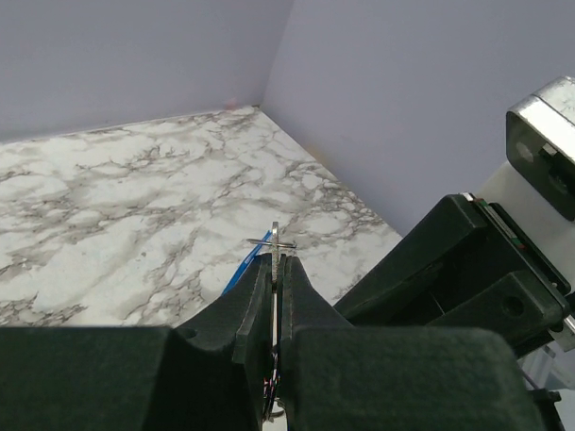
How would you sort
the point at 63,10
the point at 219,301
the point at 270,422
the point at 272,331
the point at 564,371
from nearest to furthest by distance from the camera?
the point at 219,301, the point at 272,331, the point at 270,422, the point at 63,10, the point at 564,371

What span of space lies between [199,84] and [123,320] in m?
0.52

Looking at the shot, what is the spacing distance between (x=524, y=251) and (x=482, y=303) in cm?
3.2

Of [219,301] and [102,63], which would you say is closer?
[219,301]

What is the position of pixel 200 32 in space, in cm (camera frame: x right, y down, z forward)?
(-16.3, -34.4, 69.5)

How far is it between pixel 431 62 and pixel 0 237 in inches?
28.01

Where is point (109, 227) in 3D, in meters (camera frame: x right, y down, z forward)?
(-0.257, 0.018, 0.536)

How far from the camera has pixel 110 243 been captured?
52.0 cm

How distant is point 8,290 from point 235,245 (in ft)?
0.96

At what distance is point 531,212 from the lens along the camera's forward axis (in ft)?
0.53

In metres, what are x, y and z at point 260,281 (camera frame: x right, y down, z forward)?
(-0.008, 0.020, 0.112)

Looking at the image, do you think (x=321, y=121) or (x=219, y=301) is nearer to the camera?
(x=219, y=301)

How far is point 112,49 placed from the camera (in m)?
0.61

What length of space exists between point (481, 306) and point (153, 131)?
0.70m

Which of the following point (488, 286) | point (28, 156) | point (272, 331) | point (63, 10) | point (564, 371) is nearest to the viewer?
point (272, 331)

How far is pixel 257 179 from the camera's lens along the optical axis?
729mm

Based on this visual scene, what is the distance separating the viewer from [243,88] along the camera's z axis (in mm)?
876

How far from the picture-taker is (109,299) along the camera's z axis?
1.519 ft

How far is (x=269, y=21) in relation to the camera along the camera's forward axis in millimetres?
787

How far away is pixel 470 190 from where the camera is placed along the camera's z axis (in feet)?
2.21

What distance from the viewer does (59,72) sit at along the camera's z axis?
0.58 metres

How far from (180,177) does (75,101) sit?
0.21 meters

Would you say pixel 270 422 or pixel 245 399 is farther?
pixel 270 422
